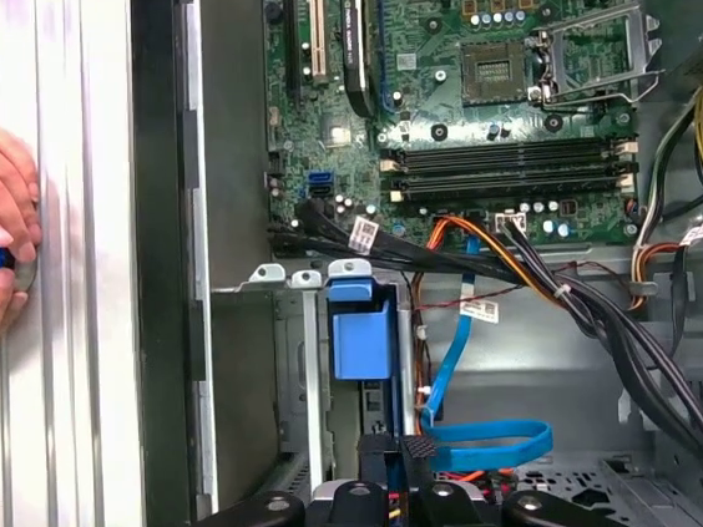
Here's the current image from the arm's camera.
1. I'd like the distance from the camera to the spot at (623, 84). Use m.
0.310 meters
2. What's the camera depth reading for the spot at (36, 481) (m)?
0.395 meters
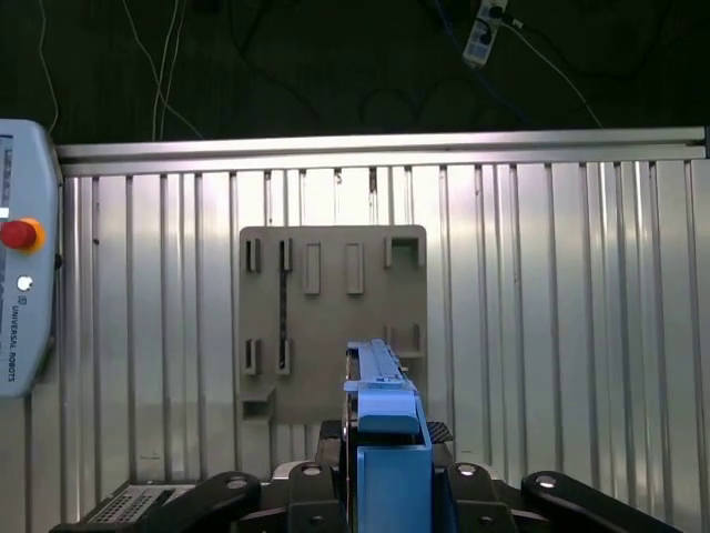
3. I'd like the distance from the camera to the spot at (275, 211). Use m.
0.499 meters
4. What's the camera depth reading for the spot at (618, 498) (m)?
0.486 meters
